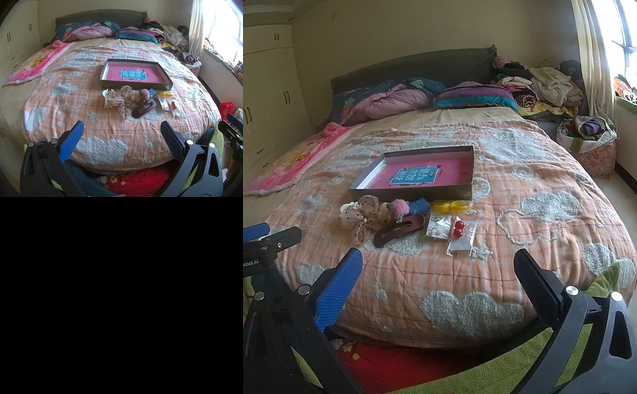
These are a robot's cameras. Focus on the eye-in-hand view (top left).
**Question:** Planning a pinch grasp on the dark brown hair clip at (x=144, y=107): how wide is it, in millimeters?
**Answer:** Just about 35 millimeters.

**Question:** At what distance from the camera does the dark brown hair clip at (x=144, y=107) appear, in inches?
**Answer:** Maybe 11.7 inches.

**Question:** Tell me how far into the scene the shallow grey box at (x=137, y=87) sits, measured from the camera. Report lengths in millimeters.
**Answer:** Approximately 361 millimeters.

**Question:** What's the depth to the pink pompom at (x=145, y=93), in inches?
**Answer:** About 11.8 inches from the camera.

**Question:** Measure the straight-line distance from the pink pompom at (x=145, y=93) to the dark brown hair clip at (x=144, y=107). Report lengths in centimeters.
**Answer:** I get 4.7 centimeters.

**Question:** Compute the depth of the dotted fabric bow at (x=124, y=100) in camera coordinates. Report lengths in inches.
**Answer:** About 11.4 inches.

